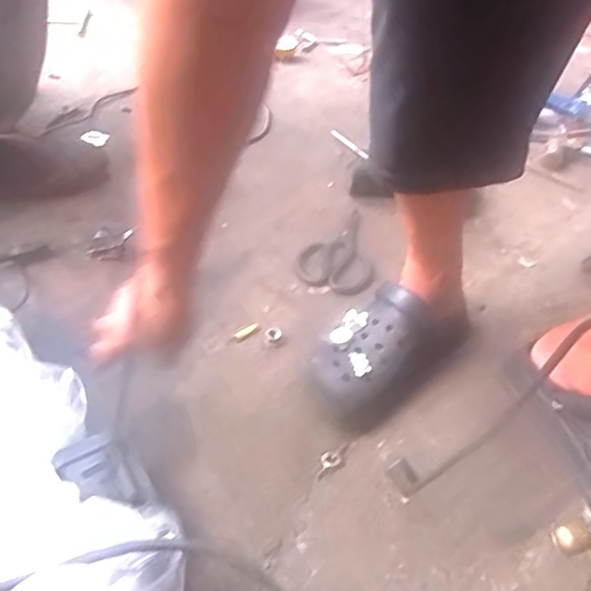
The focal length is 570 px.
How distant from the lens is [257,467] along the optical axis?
564mm

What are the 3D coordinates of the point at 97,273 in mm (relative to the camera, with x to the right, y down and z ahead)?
(-270, -30, 754)

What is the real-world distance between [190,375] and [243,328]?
93 millimetres

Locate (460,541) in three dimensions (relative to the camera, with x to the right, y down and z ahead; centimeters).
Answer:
(13.7, 20.6, 49.5)

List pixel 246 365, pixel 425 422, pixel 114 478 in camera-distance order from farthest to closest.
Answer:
1. pixel 246 365
2. pixel 425 422
3. pixel 114 478

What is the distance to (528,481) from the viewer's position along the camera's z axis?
0.53m

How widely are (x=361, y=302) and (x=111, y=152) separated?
51.7cm

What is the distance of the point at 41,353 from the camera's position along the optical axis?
631mm

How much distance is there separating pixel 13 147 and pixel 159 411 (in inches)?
21.58

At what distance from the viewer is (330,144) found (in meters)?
1.06

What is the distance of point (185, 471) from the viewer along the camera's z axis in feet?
1.79

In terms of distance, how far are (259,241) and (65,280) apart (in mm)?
275

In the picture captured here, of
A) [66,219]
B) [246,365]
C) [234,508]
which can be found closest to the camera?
[234,508]

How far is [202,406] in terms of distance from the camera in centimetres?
61.0

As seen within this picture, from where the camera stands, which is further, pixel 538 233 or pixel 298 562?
pixel 538 233

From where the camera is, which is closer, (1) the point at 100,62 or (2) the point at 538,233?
(2) the point at 538,233

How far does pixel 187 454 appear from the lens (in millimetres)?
562

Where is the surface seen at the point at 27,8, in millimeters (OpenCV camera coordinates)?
(-347, -371, 703)

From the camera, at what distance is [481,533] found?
1.643 feet

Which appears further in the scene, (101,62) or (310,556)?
(101,62)

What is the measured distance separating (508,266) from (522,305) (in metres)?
0.10

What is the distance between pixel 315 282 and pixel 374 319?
0.15 meters

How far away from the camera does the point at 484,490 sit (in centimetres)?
52.9
